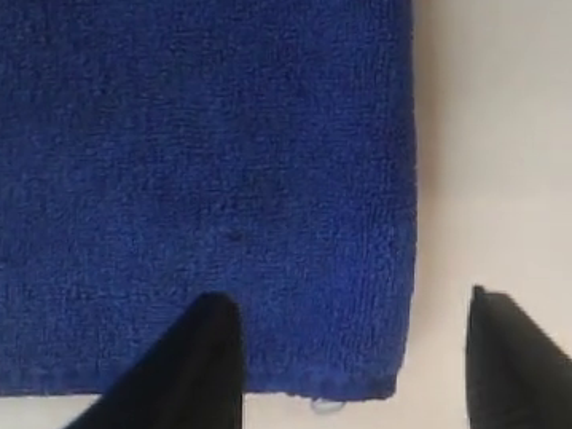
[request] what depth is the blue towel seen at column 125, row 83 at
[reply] The distance from the camera to the blue towel is 6.8 inches.
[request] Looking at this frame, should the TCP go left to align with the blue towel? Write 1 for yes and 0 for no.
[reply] 1
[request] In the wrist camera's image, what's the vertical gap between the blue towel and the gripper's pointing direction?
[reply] The up/down move of the end effector in its own frame that lines it up with the blue towel is 0.9 inches up.
